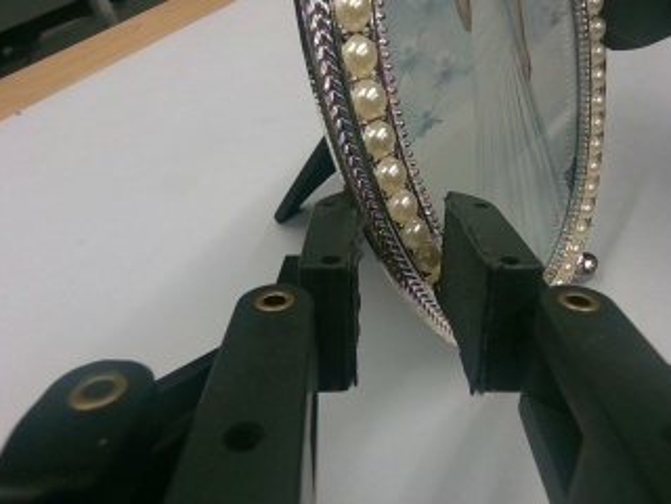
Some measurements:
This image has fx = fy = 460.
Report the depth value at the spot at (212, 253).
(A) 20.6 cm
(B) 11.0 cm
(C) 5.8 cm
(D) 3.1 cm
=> (A)
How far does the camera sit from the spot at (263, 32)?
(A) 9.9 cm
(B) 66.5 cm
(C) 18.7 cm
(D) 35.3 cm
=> (D)
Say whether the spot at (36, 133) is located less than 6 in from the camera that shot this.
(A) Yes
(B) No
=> (B)
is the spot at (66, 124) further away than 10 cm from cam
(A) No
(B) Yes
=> (B)
